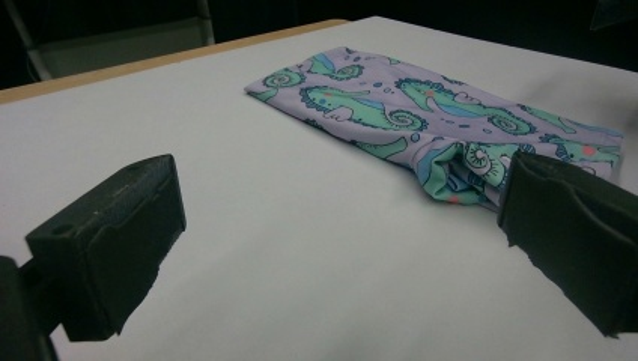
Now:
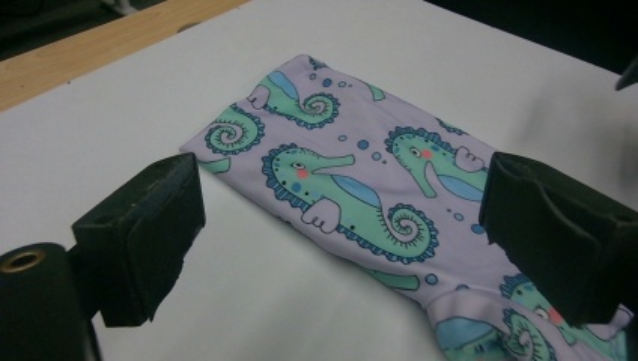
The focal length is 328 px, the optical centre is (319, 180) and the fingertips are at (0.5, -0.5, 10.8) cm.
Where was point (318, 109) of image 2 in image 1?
[347, 72]
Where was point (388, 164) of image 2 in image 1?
[396, 94]
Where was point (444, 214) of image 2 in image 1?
[437, 119]
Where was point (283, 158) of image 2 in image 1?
[316, 90]
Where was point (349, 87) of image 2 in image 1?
[373, 59]
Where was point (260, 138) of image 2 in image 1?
[301, 82]
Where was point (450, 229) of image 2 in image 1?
[440, 125]
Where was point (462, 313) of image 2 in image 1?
[435, 148]
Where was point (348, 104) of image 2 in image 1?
[370, 67]
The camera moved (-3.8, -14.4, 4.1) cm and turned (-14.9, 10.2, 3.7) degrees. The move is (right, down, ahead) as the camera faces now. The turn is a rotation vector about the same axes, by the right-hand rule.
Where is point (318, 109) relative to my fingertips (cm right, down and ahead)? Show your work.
In image 1: (347, 72)
Lens distortion: small
Without the rotation = (347, 72) rotated by (14.9, -10.2, -3.7) degrees = (277, -35)
Parallax in y = -35 - 109 = -144 px
Pixels from centre = -35 - 180 = -215 px
Depth = (focal length * move down - pixels from centre * move ahead) / parallax = (328 * (-14.4) - (-215) * 4.1) / (-144) = (-4723.2 - (-881.5)) / (-144) = -3841.7 / (-144) = 26.7 cm
Right of the camera = (x - centre x) * depth / focal length = (318 - 319) * 26.7 / 328 = -0.1 cm
Down from the camera = (y - centre y) * depth / focal length = (109 - 180) * 26.7 / 328 = -5.8 cm
Offset = (right, down, depth) - fingertips = (-0.1, -5.8, 26.7) - (0.5, -0.5, 10.8) = (-0.6, -5.3, 15.9) cm
Is that point where the fingertips would close? no
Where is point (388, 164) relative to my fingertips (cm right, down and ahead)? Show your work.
In image 1: (396, 94)
Lens distortion: small
Without the rotation = (396, 94) rotated by (14.9, -10.2, -3.7) degrees = (332, -6)
Parallax in y = -6 - 164 = -170 px
Pixels from centre = -6 - 180 = -186 px
Depth = (focal length * move down - pixels from centre * move ahead) / parallax = (328 * (-14.4) - (-186) * 4.1) / (-170) = (-4723.2 - (-762.6)) / (-170) = -3960.6 / (-170) = 23.3 cm
Right of the camera = (x - centre x) * depth / focal length = (388 - 319) * 23.3 / 328 = 4.9 cm
Down from the camera = (y - centre y) * depth / focal length = (164 - 180) * 23.3 / 328 = -1.1 cm
Offset = (right, down, depth) - fingertips = (4.9, -1.1, 23.3) - (0.5, -0.5, 10.8) = (4.4, -0.6, 12.5) cm
Is that point where the fingertips would close? no
